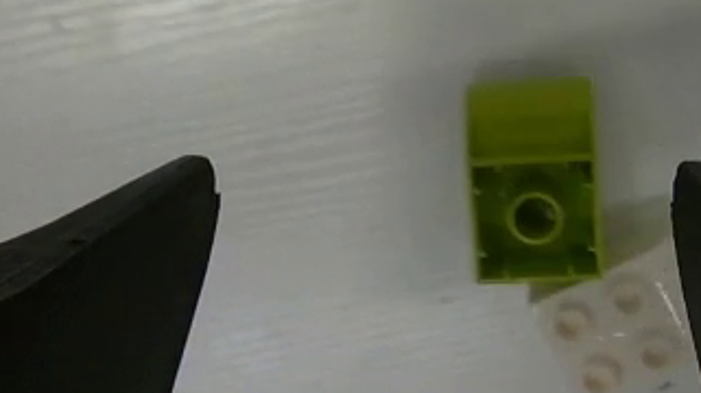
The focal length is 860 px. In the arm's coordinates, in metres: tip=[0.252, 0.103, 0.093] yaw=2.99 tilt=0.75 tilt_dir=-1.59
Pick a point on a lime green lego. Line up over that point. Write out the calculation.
Lime green lego: pixel (538, 230)
Where the gripper would land: (481, 116)
Error right in the image ≈ 0.014 m
Error up in the image ≈ -0.027 m
Image right, in the arm's axes = (cos(yaw), sin(yaw)) = (cos(2.99), sin(2.99)) = (-0.989, 0.151)
Image up, in the arm's axes = (-sin(yaw), cos(yaw)) = (-0.151, -0.989)
Move = error right × image right + error up × image up = 0.014 × (-0.989, 0.151) + (-0.027) × (-0.151, -0.989) = (-0.010, 0.029) m
New position = tip + move = (0.252, 0.103) + (-0.010, 0.029) = (0.242, 0.132) m
Distance to move = √((-0.010)² + 0.029²) = 0.031 m
Lined up to begin with (within 0.02 m)? 0.031 ≥ 0.02, so no
